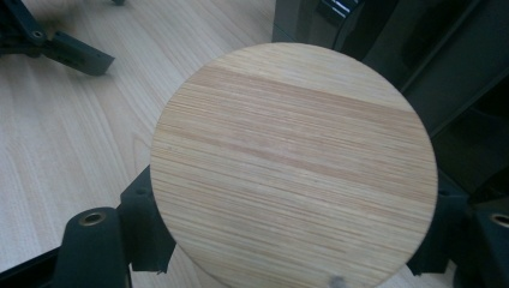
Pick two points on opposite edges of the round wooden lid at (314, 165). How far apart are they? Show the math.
Actual size ~ 6.7 cm
Endpoints: (151, 165), (435, 165)
Size in the image = 435 - 151 = 284 px
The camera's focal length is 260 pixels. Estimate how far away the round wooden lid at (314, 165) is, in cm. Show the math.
Depth = focal length * actual size / size in the image = 260 * 6.7 / 284 = 6.1 cm
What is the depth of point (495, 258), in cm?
5.8
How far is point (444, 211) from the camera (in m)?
0.076
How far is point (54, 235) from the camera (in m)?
0.159
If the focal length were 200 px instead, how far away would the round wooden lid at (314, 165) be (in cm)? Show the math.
Depth = focal length * actual size / size in the image = 200 * 6.7 / 284 = 4.7 cm
